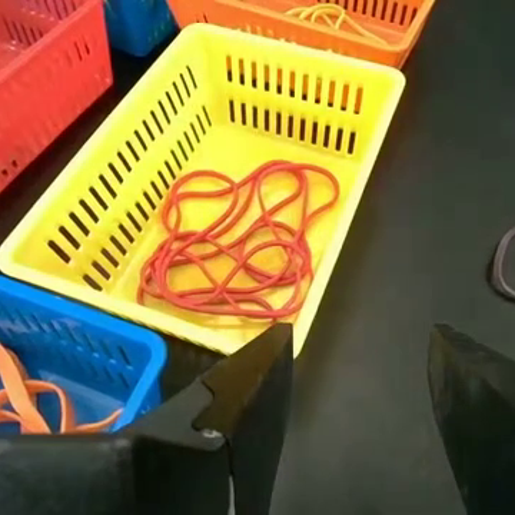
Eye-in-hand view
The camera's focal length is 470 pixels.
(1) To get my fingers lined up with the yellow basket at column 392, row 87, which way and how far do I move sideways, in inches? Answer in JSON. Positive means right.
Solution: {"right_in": 0.9}
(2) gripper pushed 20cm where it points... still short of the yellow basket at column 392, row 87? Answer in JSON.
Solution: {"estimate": false}
